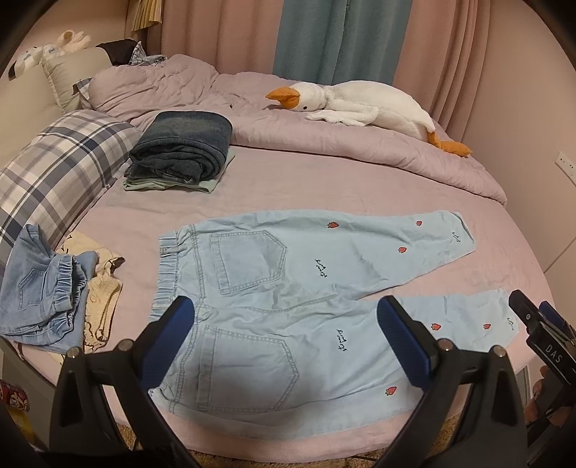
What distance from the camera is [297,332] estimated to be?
265 mm

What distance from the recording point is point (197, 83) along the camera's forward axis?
2.625 ft

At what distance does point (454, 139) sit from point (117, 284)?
6.727 ft

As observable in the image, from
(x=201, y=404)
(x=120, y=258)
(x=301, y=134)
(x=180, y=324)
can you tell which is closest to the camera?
(x=180, y=324)

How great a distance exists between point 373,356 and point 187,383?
237mm

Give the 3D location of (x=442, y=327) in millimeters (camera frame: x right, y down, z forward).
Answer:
(256, 152, 279)

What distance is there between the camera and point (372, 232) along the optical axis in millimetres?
418

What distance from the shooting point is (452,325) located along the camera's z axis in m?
0.281

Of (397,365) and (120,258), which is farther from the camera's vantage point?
(120,258)

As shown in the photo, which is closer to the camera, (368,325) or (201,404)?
(201,404)

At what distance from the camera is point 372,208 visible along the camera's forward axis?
18.82 inches

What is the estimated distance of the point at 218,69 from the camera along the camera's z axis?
103.9 centimetres

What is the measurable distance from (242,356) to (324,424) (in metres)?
0.129

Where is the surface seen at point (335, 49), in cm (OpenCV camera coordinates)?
(27.6, -109.2, 93.7)

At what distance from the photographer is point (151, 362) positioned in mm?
61

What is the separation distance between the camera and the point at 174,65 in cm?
74.6

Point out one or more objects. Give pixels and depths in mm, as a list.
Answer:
- pants (288, 288): 310 mm

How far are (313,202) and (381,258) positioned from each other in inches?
7.13
